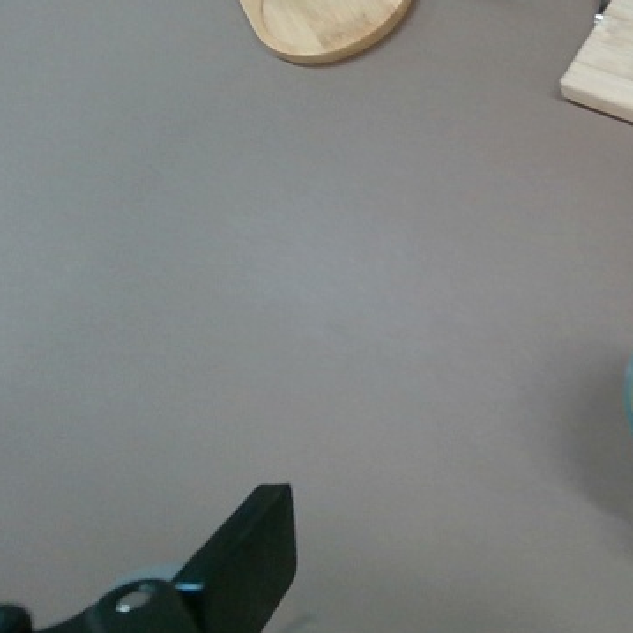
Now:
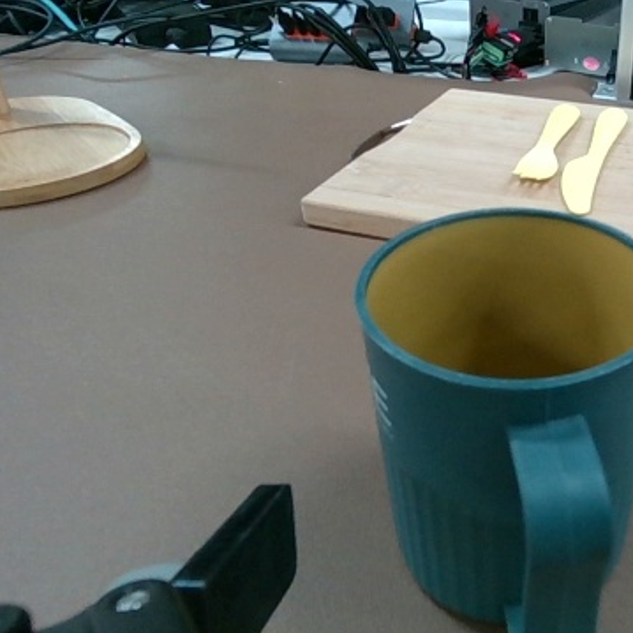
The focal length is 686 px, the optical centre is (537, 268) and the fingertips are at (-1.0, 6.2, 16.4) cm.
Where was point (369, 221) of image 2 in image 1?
[619, 108]
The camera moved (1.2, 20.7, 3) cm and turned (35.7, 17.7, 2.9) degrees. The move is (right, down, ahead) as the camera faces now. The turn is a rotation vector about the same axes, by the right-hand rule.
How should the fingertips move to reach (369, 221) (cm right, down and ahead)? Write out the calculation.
In image 1: (619, 108)
Lens distortion: small
Corrected for the turn = (619, 108) rotated by (-35.7, -17.7, -2.9) degrees = (399, 559)
Parallax in y = 559 - 221 = 338 px
Pixels from centre = 559 - 268 = 291 px
Depth = (focal length * move down - pixels from centre * move ahead) / parallax = (686 * 20.7 - 291 * 3) / 338 = (14200.2 - 873) / 338 = 13327.2 / 338 = 39.4 cm
Right of the camera = (x - centre x) * depth / focal length = (369 - 537) * 39.4 / 686 = -9.6 cm
Down from the camera = (y - centre y) * depth / focal length = (221 - 268) * 39.4 / 686 = -2.7 cm
Offset = (right, down, depth) - fingertips = (-9.6, -2.7, 39.4) - (-1.0, 6.2, 16.4) = (-8.6, -8.9, 23.0) cm
Between the fingers? no
